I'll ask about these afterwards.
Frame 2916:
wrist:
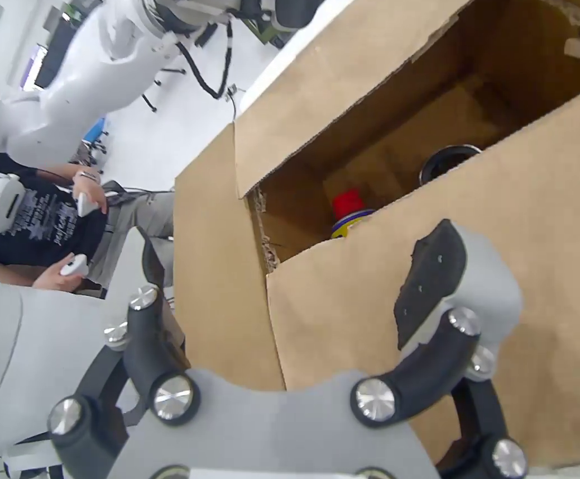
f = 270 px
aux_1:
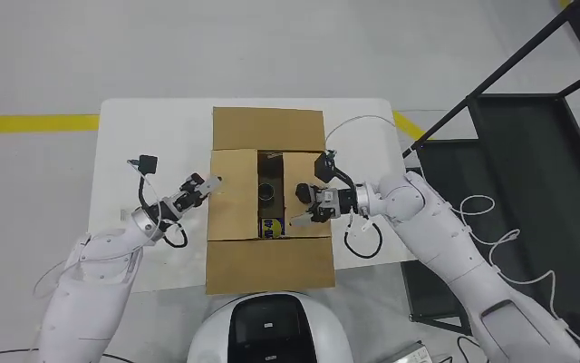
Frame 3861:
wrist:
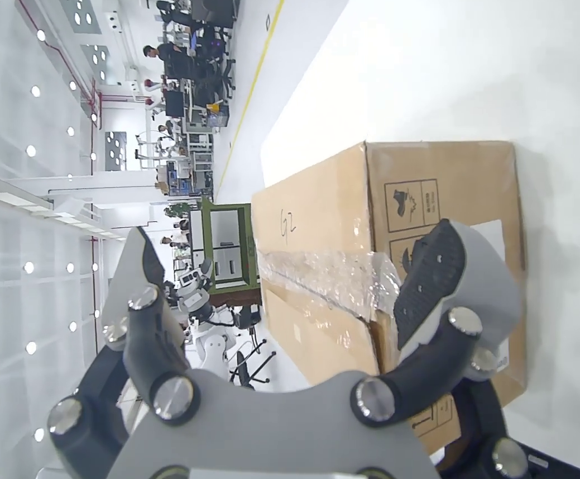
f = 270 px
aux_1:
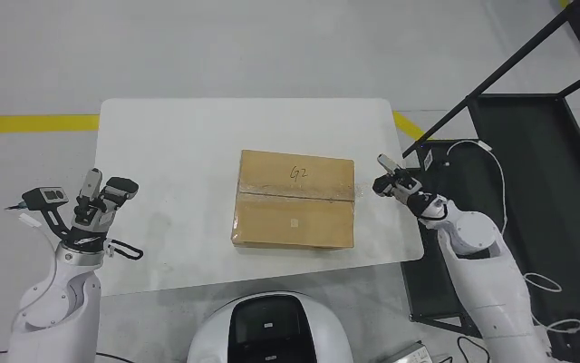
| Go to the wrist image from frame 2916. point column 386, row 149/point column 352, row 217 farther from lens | point column 386, row 149 |
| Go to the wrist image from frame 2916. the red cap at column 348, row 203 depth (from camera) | 0.292m |
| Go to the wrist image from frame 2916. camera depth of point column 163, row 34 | 0.248m |
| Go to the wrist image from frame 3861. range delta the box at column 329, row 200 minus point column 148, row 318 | 0.143m |
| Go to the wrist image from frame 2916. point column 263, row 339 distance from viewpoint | 0.190m |
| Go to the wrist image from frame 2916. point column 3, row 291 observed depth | 0.322m |
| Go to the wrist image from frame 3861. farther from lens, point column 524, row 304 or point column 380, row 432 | point column 524, row 304 |
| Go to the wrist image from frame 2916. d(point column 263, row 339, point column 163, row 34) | 0.309m |
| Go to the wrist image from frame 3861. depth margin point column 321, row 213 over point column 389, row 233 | 0.061m |
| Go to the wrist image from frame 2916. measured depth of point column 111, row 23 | 0.266m |
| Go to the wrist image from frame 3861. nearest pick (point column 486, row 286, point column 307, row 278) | point column 486, row 286 |
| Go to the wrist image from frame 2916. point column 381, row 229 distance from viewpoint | 0.150m |
